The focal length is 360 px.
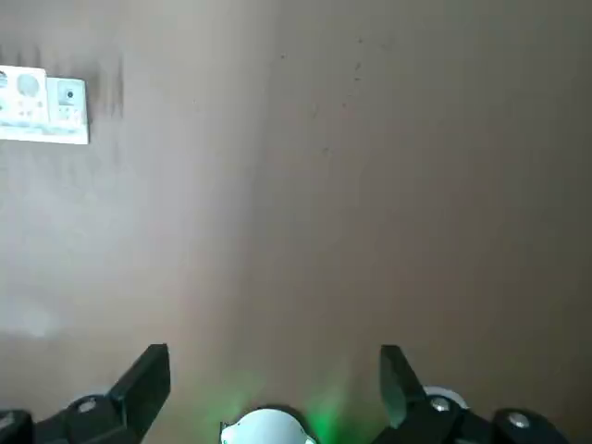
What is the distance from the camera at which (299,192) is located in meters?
0.603

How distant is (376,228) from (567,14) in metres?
0.427

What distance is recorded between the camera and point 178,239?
2.045ft

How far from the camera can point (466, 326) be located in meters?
0.654

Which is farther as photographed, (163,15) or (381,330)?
(381,330)

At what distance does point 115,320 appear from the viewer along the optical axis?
2.166 feet

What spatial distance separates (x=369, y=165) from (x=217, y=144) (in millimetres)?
251

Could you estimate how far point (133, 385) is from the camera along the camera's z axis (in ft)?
0.356

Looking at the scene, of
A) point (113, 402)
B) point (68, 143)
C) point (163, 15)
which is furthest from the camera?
point (68, 143)

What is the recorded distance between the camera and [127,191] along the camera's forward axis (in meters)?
0.605

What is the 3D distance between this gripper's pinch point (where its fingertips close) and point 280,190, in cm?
46.0

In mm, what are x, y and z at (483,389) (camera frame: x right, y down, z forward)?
(358, 320, 683)

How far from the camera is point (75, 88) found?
22.08 inches

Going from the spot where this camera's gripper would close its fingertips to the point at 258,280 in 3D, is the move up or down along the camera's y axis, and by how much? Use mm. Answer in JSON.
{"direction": "down", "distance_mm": 47}

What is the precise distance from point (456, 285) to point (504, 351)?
0.167 meters

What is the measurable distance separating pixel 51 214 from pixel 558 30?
0.872m

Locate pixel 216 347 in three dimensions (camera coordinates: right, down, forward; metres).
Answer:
(-0.151, 0.232, 0.670)

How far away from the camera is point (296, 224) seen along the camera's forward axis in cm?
61.5

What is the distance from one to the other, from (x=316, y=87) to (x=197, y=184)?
0.251 metres

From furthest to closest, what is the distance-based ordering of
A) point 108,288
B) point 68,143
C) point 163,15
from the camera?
point 108,288 → point 68,143 → point 163,15

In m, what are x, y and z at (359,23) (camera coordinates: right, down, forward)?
(0.095, -0.306, 0.543)

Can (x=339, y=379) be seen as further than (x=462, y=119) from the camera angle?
Yes

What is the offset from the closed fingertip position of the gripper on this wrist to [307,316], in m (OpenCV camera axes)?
(0.027, 0.116, 0.498)

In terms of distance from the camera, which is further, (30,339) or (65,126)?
(30,339)

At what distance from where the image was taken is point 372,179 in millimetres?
596

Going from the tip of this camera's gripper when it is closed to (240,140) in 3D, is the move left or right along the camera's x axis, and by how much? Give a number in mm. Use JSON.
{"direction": "left", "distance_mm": 83}

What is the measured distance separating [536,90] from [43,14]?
2.538 feet
